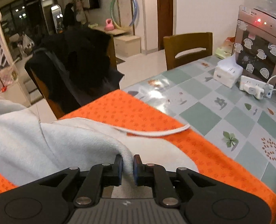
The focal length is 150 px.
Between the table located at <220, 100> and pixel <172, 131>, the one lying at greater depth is the table located at <220, 100>.
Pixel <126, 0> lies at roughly 2.2m from the camera.
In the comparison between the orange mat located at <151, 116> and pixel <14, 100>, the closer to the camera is the orange mat located at <151, 116>.
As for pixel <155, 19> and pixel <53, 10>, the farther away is pixel <53, 10>.
